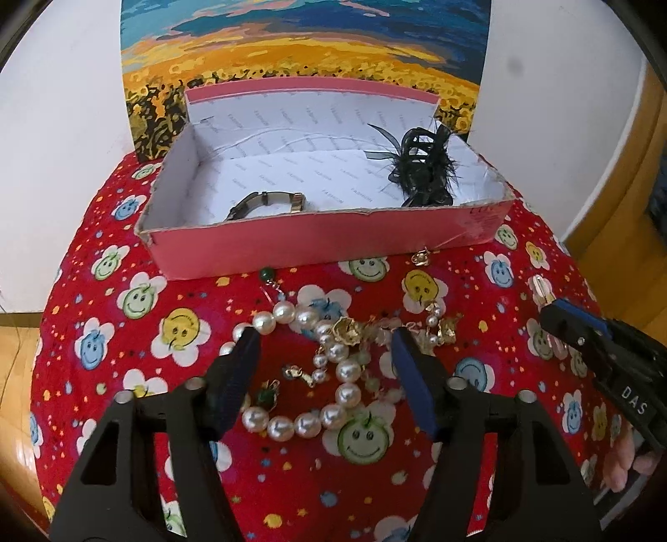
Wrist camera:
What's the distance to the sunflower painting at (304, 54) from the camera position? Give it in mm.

225 millimetres

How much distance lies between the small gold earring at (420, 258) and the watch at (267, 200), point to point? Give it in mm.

131 millimetres

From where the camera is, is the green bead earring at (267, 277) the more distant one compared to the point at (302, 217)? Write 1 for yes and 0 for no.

1

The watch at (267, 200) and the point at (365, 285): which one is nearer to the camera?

The point at (365, 285)

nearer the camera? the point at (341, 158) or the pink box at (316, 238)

The pink box at (316, 238)

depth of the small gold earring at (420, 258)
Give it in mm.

190 millimetres

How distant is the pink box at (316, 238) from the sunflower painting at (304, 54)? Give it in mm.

243 millimetres

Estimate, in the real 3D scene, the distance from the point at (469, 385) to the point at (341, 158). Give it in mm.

259 millimetres

